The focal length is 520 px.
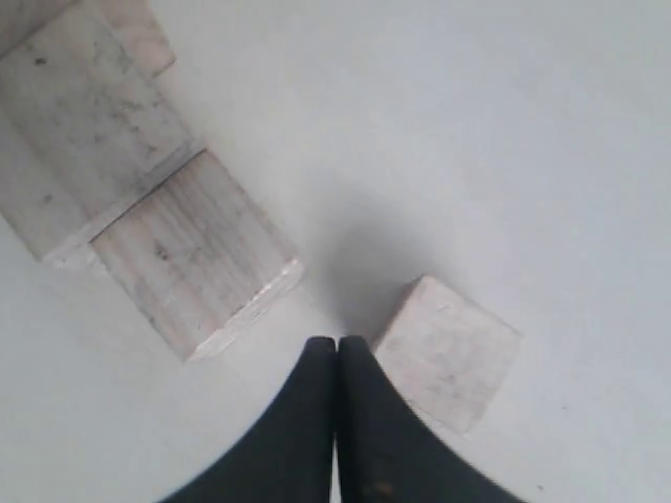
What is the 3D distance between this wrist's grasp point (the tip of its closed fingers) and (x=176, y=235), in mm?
76

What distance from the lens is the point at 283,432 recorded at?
7.8cm

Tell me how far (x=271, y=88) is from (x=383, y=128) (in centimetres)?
5.2

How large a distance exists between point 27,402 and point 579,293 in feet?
0.740

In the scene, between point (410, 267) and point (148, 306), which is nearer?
point (148, 306)

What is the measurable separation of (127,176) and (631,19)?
219 mm

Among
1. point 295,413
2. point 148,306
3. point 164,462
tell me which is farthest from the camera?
point 164,462

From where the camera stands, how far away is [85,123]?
160 mm

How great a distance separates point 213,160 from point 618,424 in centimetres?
18.3

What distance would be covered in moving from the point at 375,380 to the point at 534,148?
16.1 centimetres

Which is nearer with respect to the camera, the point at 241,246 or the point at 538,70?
the point at 241,246

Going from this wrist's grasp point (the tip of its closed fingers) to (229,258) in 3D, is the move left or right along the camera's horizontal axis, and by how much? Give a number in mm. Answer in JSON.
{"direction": "left", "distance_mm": 35}

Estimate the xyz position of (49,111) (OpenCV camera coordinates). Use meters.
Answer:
(-0.088, -0.036, 0.161)

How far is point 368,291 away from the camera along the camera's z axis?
0.698ft

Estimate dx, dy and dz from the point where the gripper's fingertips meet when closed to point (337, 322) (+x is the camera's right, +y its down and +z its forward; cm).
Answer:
(0.0, 0.4, 9.1)

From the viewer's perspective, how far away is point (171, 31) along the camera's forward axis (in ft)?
0.760

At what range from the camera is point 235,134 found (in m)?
0.224

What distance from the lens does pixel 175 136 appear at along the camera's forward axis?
16.0 cm

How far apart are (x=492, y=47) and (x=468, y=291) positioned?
0.107 meters

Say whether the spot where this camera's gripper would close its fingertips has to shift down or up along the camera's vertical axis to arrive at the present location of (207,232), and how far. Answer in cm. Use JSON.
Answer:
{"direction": "up", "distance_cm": 3.3}

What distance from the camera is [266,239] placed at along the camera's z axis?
0.166 m

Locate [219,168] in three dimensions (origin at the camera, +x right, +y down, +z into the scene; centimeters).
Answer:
(-3.7, -2.0, 16.9)

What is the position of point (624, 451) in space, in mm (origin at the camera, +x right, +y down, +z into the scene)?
(112, 86, 202)

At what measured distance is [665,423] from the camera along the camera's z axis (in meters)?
0.203

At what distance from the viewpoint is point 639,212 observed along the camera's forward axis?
0.709 ft

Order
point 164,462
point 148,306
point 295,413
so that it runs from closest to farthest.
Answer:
point 295,413, point 148,306, point 164,462
